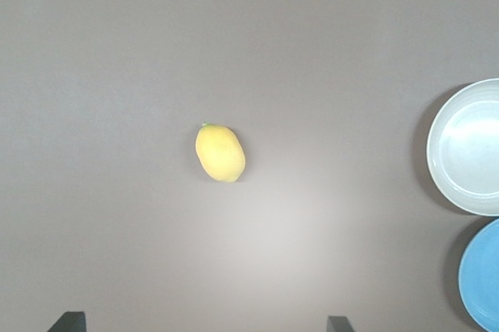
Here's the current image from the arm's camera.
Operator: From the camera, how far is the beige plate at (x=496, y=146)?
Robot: approx. 59.6cm
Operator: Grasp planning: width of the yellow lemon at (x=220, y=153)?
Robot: approx. 6.8cm
